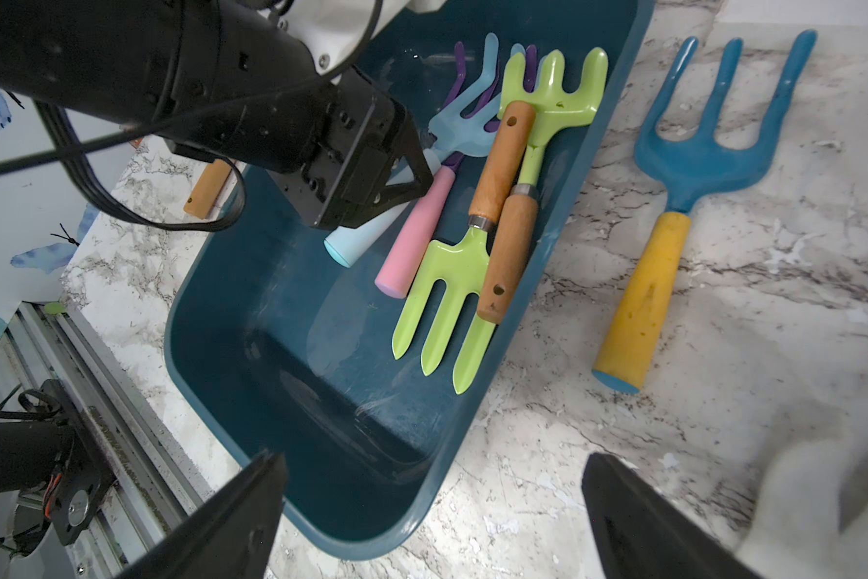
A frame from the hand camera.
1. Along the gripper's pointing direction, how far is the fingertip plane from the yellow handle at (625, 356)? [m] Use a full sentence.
The remaining forward travel before the fingers are even with the yellow handle at (625, 356) is 0.081 metres.
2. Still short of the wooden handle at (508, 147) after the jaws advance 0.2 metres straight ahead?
nope
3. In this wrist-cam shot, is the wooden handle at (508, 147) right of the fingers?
yep
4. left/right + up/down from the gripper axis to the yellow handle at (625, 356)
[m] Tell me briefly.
Shift 0.107 metres to the right and 0.020 metres down.
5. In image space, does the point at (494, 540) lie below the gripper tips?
Yep.
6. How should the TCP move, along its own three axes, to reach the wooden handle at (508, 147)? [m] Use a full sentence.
It's 0.053 metres to the right, 0.070 metres up and 0.171 metres forward in the gripper's frame.
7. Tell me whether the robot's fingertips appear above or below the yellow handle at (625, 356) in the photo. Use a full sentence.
The robot's fingertips appear below the yellow handle at (625, 356) in the photo.
